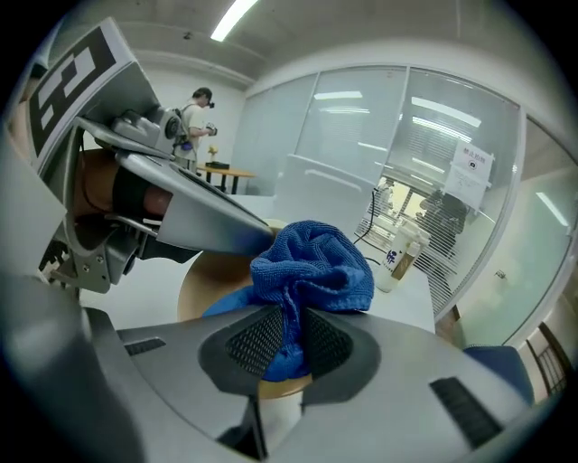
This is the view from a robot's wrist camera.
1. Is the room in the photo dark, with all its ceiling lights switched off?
No, the room is brightly lit.
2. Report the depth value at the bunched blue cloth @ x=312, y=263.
Around 10 cm.
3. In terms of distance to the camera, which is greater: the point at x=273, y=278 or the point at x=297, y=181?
The point at x=297, y=181.
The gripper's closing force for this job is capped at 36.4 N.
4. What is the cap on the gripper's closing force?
36.4 N
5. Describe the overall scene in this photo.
A gripper holds a bunched blue cloth over a white table, with another mechanical device reaching in from the left. Behind it is a bright room with glass partitions, a sign on the glass and a person standing near a small table. A whitish bottle-like container stands on the white table to the right.
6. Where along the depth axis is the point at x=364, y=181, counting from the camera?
Around 39 cm.
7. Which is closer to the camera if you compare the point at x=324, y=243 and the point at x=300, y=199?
The point at x=324, y=243.
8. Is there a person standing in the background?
Yes, a person is standing in the background on the left side.
